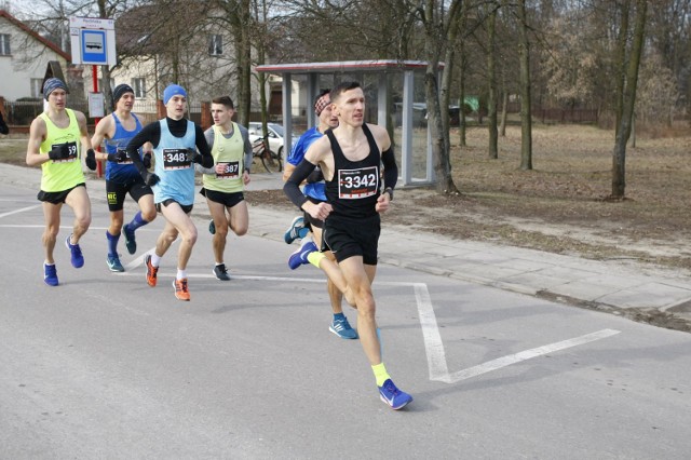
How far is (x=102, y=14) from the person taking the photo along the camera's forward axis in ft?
84.5

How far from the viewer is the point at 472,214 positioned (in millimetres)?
13578

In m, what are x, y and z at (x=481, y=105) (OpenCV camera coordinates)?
(9.97, -9.17, 58.91)

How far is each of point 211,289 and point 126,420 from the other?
347 centimetres

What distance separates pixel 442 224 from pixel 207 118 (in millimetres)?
33184

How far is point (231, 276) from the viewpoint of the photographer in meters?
8.59

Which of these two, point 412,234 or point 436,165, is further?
point 436,165

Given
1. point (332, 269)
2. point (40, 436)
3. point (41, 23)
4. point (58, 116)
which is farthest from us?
point (41, 23)

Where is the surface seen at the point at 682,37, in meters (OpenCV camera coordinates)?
(20.09, -11.47, 47.69)

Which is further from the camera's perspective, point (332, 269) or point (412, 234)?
point (412, 234)

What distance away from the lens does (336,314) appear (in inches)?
253

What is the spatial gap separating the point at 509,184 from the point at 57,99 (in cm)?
1360

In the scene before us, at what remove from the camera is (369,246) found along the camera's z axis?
521 centimetres

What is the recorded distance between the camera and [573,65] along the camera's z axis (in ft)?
72.3

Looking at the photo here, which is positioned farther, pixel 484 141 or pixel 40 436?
pixel 484 141

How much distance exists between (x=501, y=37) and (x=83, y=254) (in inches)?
809

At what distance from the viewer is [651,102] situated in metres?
42.1

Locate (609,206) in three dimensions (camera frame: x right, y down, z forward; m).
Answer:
(4.78, -0.42, 14.52)

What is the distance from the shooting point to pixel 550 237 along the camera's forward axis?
11148mm

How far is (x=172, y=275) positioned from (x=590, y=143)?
36487 millimetres

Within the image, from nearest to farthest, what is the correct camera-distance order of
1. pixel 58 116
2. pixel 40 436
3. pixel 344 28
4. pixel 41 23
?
pixel 40 436 → pixel 58 116 → pixel 344 28 → pixel 41 23

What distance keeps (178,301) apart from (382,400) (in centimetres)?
317

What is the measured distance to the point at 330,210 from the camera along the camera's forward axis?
5016mm
